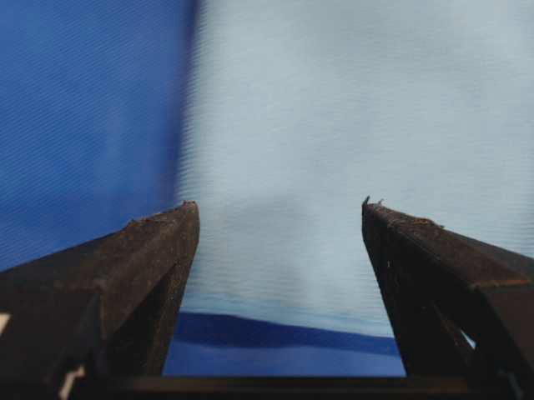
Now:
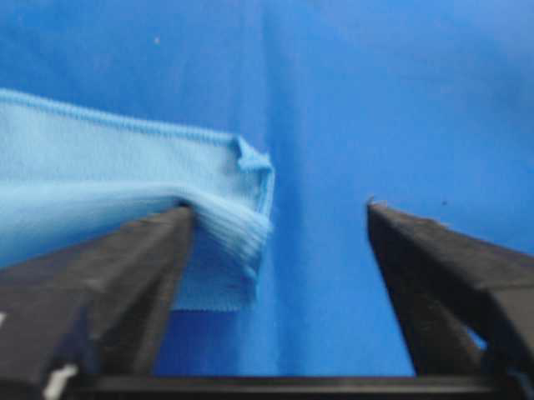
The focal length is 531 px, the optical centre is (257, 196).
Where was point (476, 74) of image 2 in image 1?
out of view
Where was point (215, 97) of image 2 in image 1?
out of view
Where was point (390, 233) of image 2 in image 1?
on the gripper
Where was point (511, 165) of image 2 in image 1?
out of view
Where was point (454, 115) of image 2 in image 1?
out of view
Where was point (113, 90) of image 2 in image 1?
out of view
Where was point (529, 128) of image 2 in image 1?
out of view
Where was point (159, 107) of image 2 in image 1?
out of view
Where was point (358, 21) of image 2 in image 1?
out of view
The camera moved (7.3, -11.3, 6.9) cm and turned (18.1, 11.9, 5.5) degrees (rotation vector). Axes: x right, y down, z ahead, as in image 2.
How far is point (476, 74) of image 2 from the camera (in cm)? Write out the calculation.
Same point in image 1: out of view, so can't triangulate
Depth ≈ 33.0 cm
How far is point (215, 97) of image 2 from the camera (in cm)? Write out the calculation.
Same point in image 1: out of view, so can't triangulate
Depth ≈ 27.8 cm
